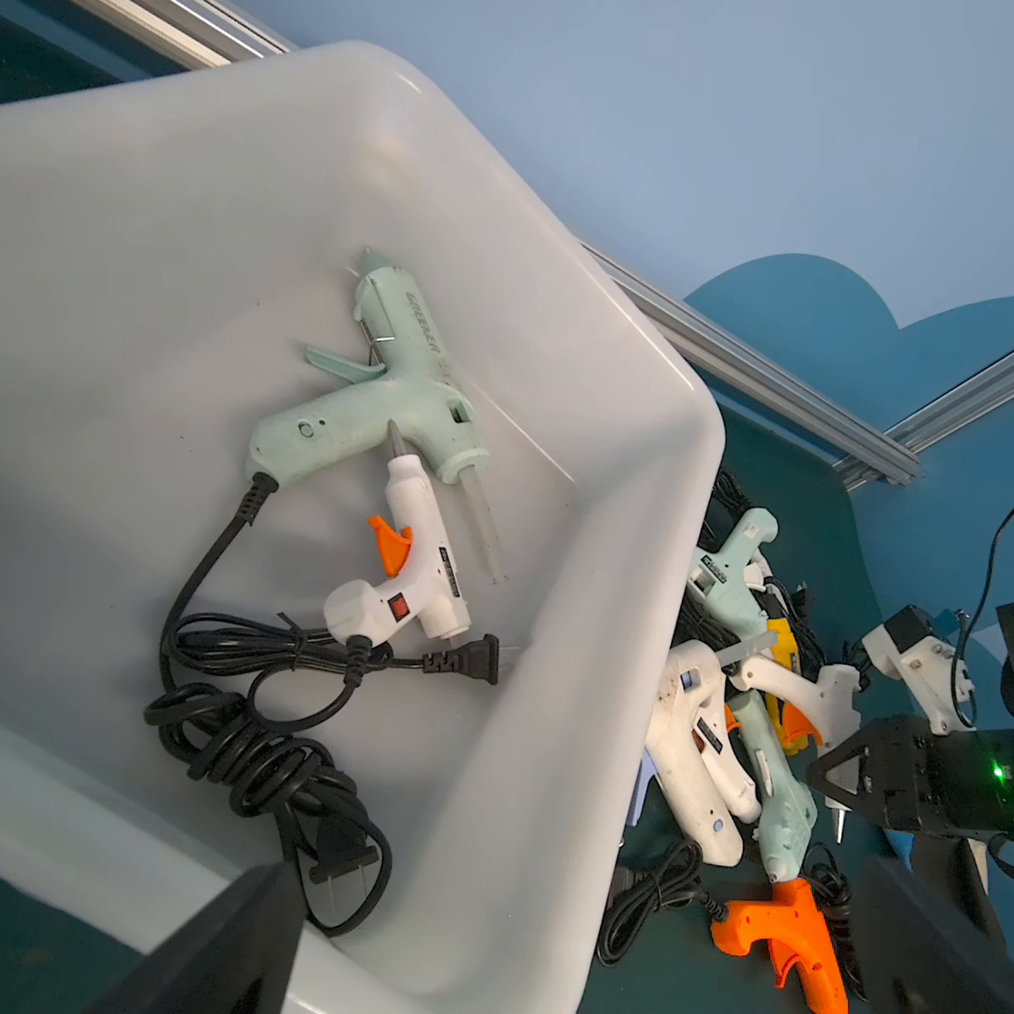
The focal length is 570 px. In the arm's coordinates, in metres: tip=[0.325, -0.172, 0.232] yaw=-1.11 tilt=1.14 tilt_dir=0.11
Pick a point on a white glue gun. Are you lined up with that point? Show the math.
White glue gun: pixel (371, 610)
Where the gripper would land if lowered straight down: (281, 904)
Gap right in the image ~ -0.003 m
Gap up in the image ~ 0.103 m
Image right, in the arm's axes = (cos(yaw), sin(yaw)) = (cos(-1.11), sin(-1.11)) = (0.445, -0.896)
Image up, in the arm's axes = (-sin(yaw), cos(yaw)) = (0.896, 0.445)
Move = gap right * image right + gap up * image up = -0.003 * (0.445, -0.896) + 0.103 * (0.896, 0.445) = (0.091, 0.049) m
Goal = tip + move = (0.325, -0.172) + (0.091, 0.049) = (0.416, -0.123) m
Distance to move = sqrt(0.091**2 + 0.049**2) = 0.103 m
Lined up (within 0.02 m)? 0.103 >= 0.02, so no
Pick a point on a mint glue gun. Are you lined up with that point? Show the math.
Mint glue gun: pixel (405, 389)
Where the gripper would land if lowered straight down: (281, 904)
Gap right in the image ~ -0.005 m (as if seen from straight overhead; perspective puts the point's pixel right of the landing spot)
Gap up in the image ~ 0.244 m
Image right, in the arm's axes = (cos(yaw), sin(yaw)) = (cos(-1.11), sin(-1.11)) = (0.445, -0.896)
Image up, in the arm's axes = (-sin(yaw), cos(yaw)) = (0.896, 0.445)
Move = gap right * image right + gap up * image up = -0.005 * (0.445, -0.896) + 0.244 * (0.896, 0.445) = (0.216, 0.113) m
Goal = tip + move = (0.325, -0.172) + (0.216, 0.113) = (0.541, -0.059) m
Distance to move = sqrt(0.216**2 + 0.113**2) = 0.244 m
Lined up (within 0.02 m)? 0.244 >= 0.02, so no
